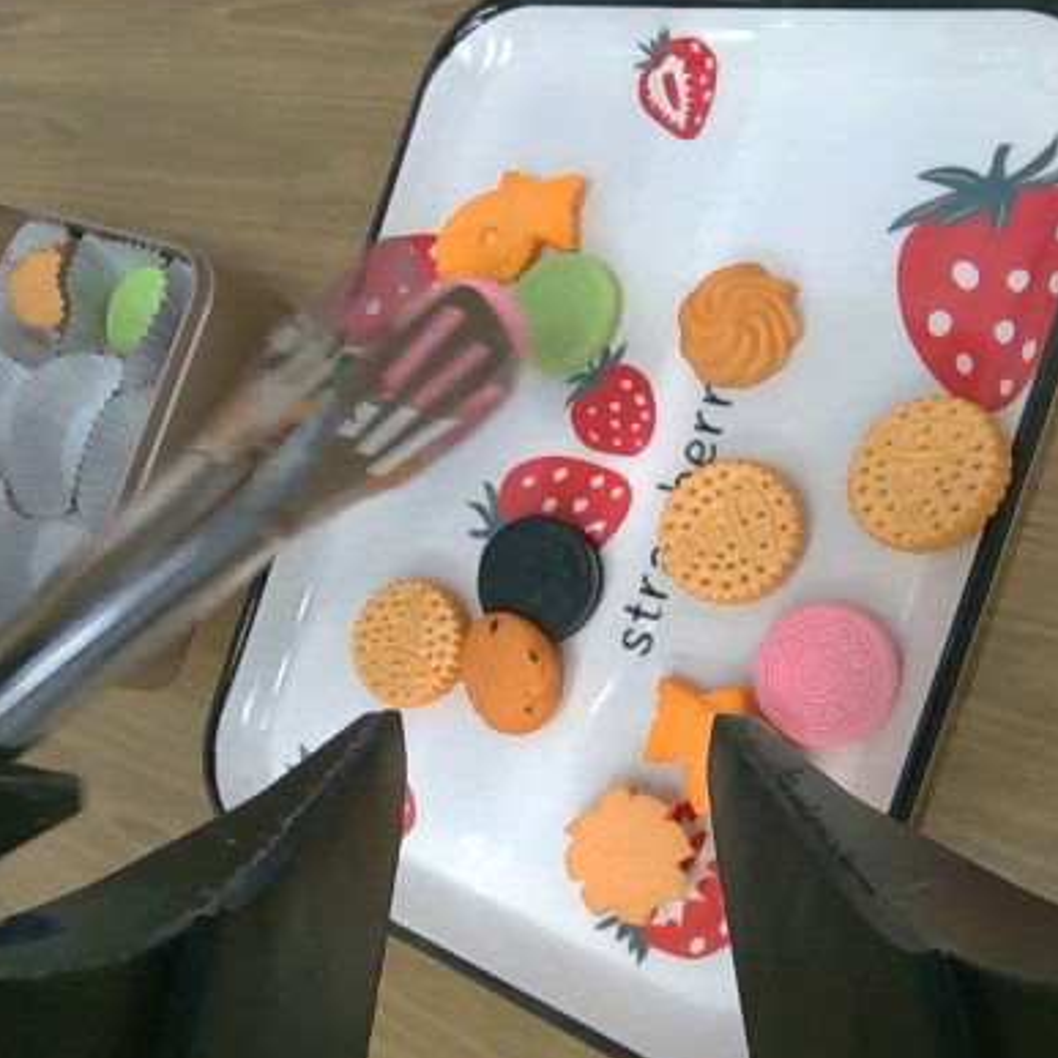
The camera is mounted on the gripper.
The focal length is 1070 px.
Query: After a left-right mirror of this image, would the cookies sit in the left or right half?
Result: left
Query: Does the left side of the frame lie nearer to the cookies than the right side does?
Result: no
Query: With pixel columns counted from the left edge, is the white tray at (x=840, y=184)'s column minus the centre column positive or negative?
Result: positive
